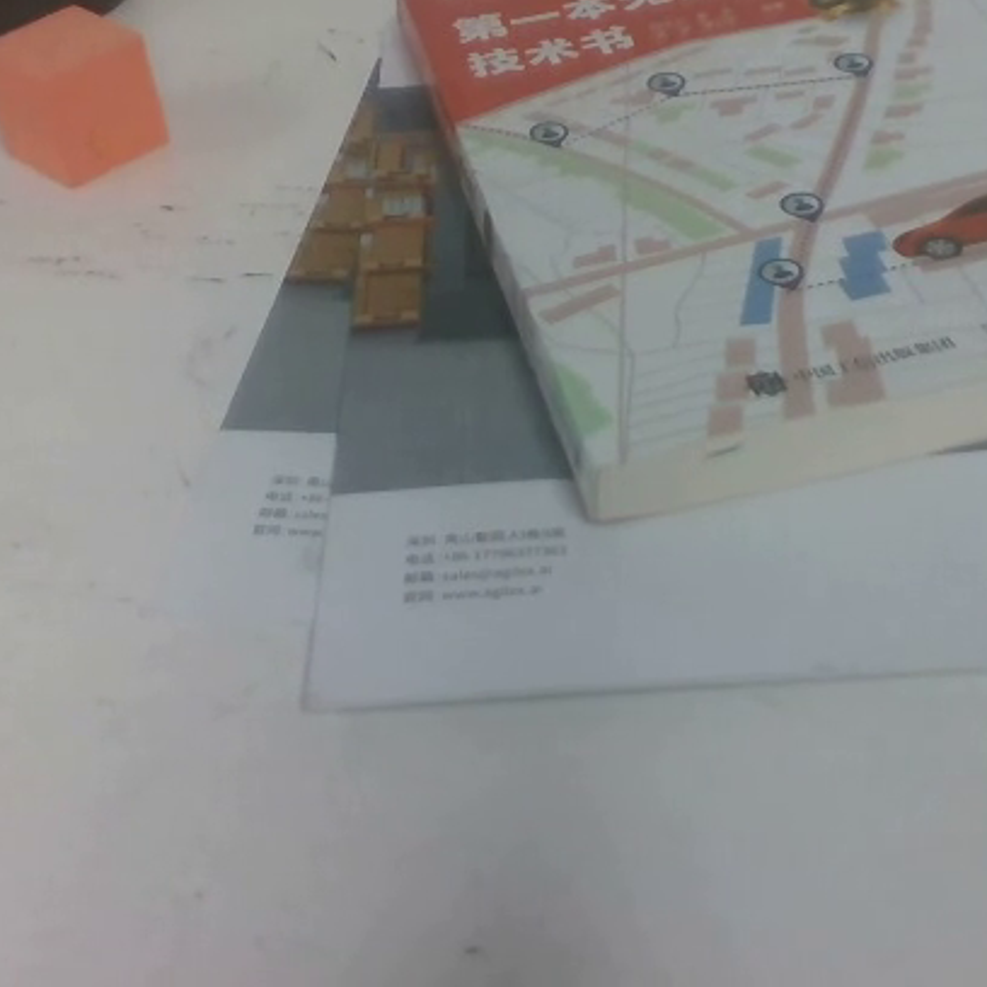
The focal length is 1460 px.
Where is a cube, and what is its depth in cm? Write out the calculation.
Position in the image: (68, 78)
Opposite edges: (42, 21), (109, 171)
Size in the image = √((109 − 42)² + (171 − 21)²) = 164 px
True size ≈ 4.7 cm
Depth = focal length × true size / size in the image = 1460 × 4.7 / 164 = 41.8 cm
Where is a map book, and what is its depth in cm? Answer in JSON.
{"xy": [828, 214], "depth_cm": 36.0}
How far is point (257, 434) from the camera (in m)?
0.343
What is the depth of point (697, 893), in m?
0.245
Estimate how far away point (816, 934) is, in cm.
23.8
